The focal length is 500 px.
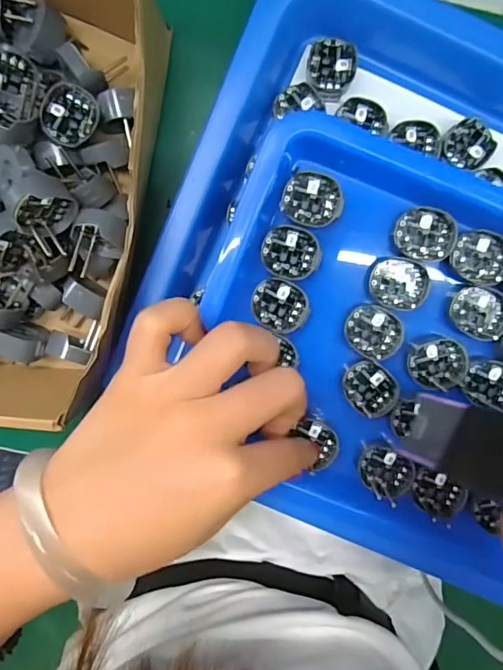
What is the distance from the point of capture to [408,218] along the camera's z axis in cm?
23.9

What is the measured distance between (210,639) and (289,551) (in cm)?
9.2

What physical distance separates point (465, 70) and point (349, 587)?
314 millimetres

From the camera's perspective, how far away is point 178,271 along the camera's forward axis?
258 mm

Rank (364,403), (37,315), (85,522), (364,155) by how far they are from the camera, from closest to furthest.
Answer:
(85,522) → (364,155) → (364,403) → (37,315)

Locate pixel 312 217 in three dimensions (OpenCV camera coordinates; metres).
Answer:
(0.030, -0.057, 0.241)

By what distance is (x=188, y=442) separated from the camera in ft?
0.601

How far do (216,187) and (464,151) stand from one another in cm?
13.3

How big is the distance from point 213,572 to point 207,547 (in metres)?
0.015

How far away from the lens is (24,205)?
0.706 ft

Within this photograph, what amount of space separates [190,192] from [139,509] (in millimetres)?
150

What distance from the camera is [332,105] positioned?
260 millimetres

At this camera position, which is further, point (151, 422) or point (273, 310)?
point (273, 310)

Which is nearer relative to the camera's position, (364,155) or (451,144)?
(364,155)

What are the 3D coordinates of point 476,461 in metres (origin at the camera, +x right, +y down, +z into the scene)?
(0.079, 0.044, 0.174)

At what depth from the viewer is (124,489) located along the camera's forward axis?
0.604 feet

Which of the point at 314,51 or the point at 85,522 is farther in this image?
the point at 314,51

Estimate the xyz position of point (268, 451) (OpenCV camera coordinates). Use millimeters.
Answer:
(7, 48, 205)

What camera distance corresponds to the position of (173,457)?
18.3 cm

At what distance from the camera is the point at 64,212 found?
0.767 feet

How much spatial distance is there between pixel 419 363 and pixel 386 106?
13.2 centimetres

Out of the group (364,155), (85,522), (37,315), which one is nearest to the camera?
(85,522)

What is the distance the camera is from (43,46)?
0.810 feet
